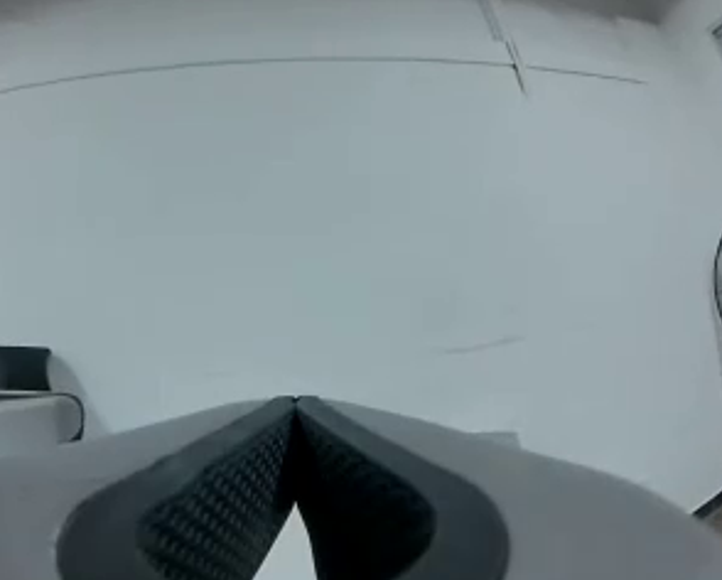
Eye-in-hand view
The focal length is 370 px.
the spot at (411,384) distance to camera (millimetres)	1176
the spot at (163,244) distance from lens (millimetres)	1053
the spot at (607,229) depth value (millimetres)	1408
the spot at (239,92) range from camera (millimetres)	1151
